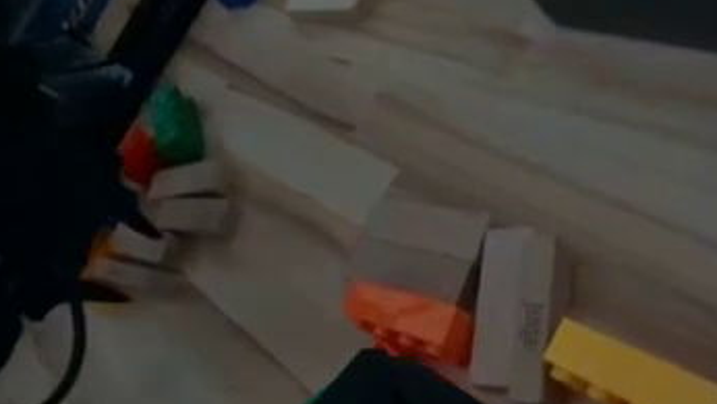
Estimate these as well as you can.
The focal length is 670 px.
Query: depth from camera for pixel x=686, y=90
1: 7.5 inches
2: 12.6 inches
3: 4.4 inches
4: 21.2 inches
Result: 2
Query: depth from camera for pixel x=255, y=320
1: 9.9 inches
2: 5.9 inches
3: 16.5 inches
4: 27.7 inches
Result: 3
Query: depth from camera for pixel x=606, y=9
1: 19.7 inches
2: 44.6 inches
3: 13.1 inches
4: 29.6 inches
Result: 3
Query: depth from camera for pixel x=711, y=353
1: 5.8 inches
2: 10.5 inches
Result: 2
Query: depth from camera for pixel x=226, y=123
1: 29.7 inches
2: 20.7 inches
Result: 2
Query: depth from camera for pixel x=328, y=88
1: 9.7 inches
2: 18.5 inches
3: 5.1 inches
4: 35.1 inches
Result: 2
Query: At what distance from the camera does pixel x=701, y=187 appear?
1: 5.8 inches
2: 11.7 inches
3: 48.3 inches
4: 23.8 inches
Result: 2
Query: Measure pixel x=328, y=88 to pixel x=606, y=9, straight line.
1: 7.7 inches
2: 5.0 inches
3: 3.3 inches
Result: 1
